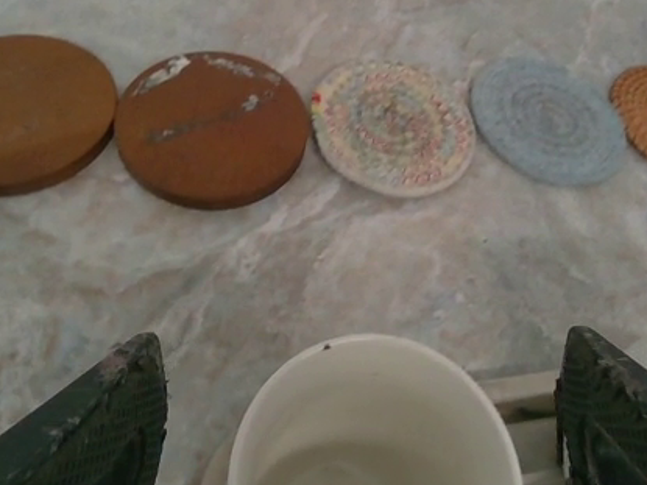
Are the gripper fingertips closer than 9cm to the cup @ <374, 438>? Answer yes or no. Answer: No
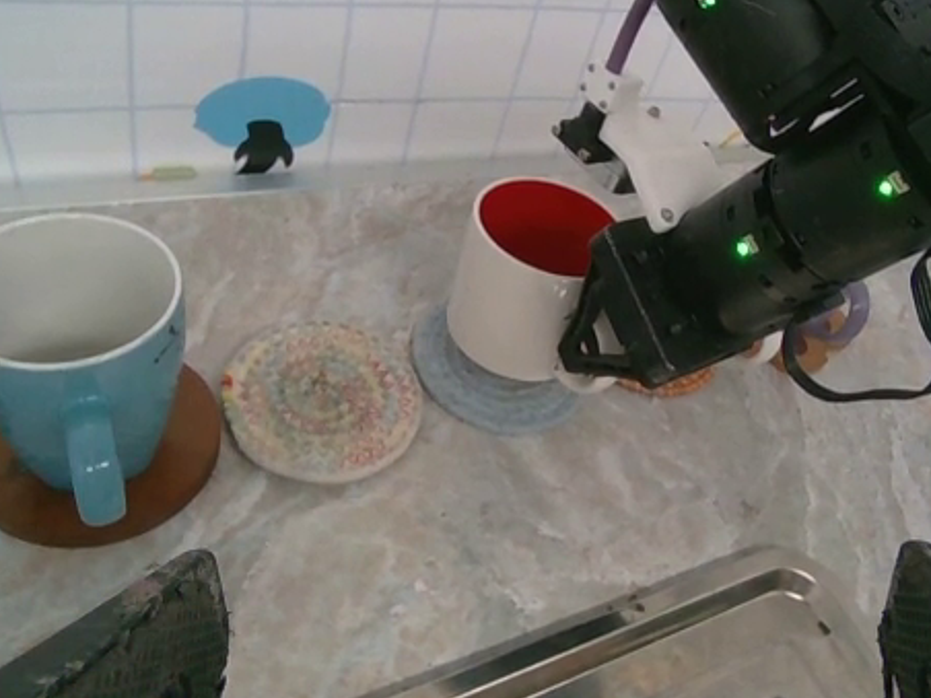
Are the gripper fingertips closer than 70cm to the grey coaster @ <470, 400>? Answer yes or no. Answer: Yes
